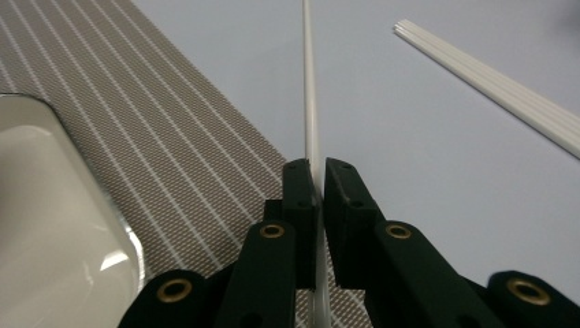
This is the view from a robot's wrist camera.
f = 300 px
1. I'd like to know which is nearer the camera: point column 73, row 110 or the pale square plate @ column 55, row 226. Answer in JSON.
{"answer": "pale square plate @ column 55, row 226"}
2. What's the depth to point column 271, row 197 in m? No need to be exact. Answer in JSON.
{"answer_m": 0.16}
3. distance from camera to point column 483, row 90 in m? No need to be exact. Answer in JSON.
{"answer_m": 0.22}
